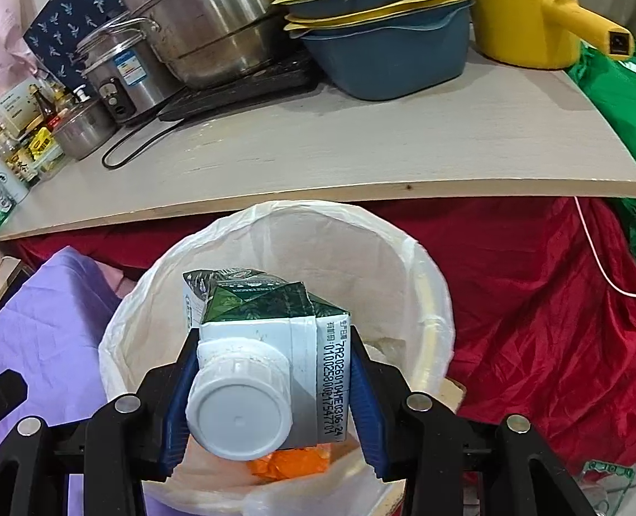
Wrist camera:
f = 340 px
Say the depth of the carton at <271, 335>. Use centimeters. 9.7 centimeters
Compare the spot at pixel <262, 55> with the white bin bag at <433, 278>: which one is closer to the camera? the white bin bag at <433, 278>
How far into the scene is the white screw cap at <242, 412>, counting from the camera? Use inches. 3.1 inches
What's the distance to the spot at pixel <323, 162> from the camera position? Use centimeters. 30.9 centimeters
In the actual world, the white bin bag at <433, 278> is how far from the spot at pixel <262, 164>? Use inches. 8.5 inches
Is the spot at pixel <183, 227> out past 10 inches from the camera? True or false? true
